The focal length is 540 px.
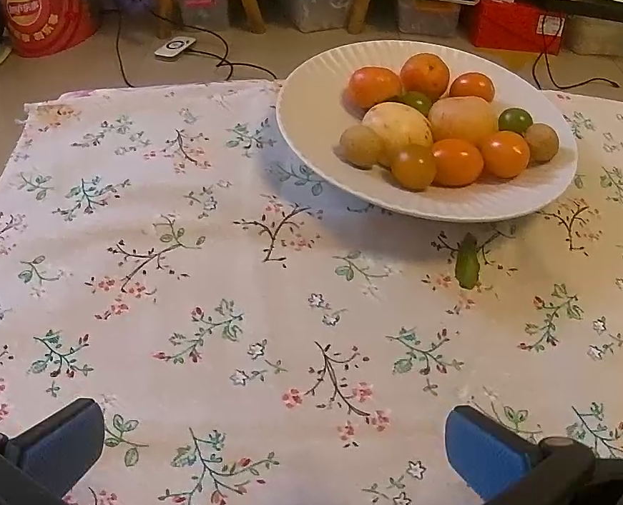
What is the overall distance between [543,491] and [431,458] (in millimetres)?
178

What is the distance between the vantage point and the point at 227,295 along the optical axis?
0.997 feet

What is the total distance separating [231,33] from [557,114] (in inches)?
38.98

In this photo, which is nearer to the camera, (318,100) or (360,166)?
(360,166)

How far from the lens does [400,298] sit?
1.002ft

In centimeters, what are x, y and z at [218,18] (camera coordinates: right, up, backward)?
(-21.2, 55.7, -116.6)

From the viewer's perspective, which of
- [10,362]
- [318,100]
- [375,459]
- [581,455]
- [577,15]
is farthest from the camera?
[577,15]

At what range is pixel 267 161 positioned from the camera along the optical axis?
38.0cm

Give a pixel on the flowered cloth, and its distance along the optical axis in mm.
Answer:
(219, 296), 303 mm

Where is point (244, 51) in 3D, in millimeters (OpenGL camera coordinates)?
(-144, 449, -1124)

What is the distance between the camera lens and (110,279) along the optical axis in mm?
306

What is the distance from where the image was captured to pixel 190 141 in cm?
38.9

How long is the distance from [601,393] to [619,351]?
1.31 inches

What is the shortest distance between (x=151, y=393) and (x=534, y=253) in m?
0.245

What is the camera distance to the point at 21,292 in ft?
0.974

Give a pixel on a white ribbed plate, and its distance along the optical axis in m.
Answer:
(312, 131), 0.354 m

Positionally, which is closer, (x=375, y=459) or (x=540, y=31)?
(x=375, y=459)

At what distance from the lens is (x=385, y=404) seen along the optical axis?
0.261 metres

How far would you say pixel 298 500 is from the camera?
22.7 cm
